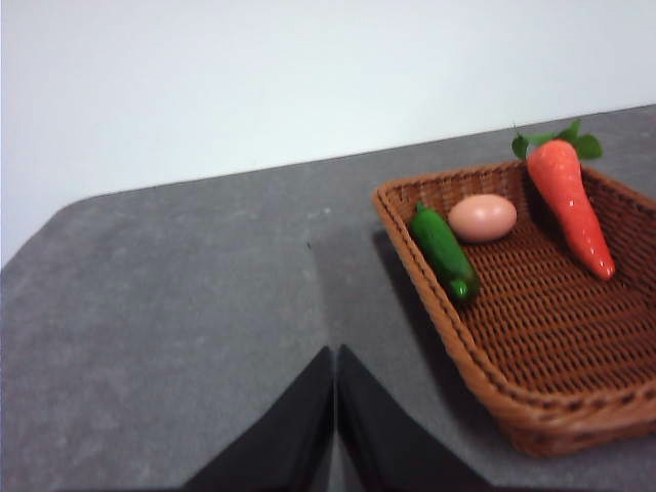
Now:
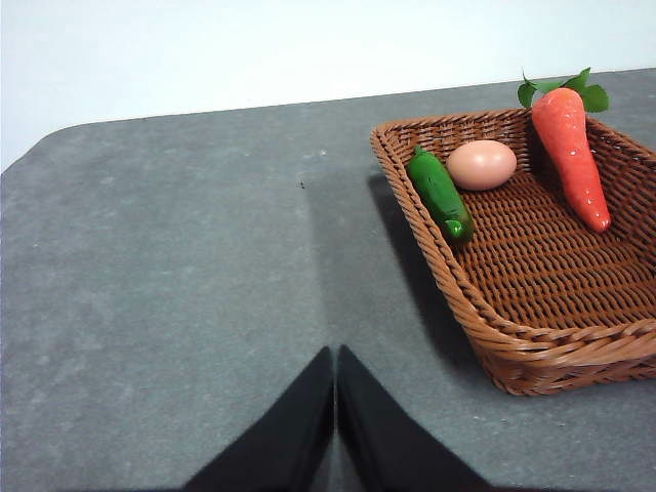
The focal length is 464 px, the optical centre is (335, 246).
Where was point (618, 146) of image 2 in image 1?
[615, 194]
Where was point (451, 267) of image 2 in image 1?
[458, 331]
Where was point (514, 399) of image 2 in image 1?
[533, 461]
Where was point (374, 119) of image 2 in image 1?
[375, 174]
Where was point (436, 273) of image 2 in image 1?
[444, 338]
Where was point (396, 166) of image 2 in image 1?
[398, 227]
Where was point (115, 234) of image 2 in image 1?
[129, 306]
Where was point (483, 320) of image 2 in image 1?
[494, 388]
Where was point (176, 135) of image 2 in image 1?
[186, 202]
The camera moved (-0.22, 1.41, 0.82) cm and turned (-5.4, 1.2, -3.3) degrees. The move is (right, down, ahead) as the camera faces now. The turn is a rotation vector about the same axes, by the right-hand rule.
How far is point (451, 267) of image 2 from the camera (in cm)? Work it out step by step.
Match in image 1: (458, 331)
Lens distortion: small
Without the rotation = (458, 331) rotated by (5.4, -1.2, 3.3) degrees = (442, 293)
Shift in y = 293 - 267 = 26 px
Pixels from centre = 293 - 246 = 47 px
Depth = (focal length × move down - pixels from centre × move ahead) / shift = (464 × 1.41 - 47 × 0.82) / 26 = (654.24 - 38.54) / 26 = 615.7 / 26 = 23.7 cm
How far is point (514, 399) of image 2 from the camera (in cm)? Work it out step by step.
Match in image 1: (533, 461)
Lens distortion: small
Without the rotation = (533, 461) rotated by (5.4, -1.2, 3.3) degrees = (503, 419)
Shift in y = 419 - 399 = 20 px
Pixels from centre = 419 - 246 = 173 px
Depth = (focal length × move down - pixels from centre × move ahead) / shift = (464 × 1.41 - 173 × 0.82) / 20 = (654.24 - 141.86) / 20 = 512.38 / 20 = 25.6 cm
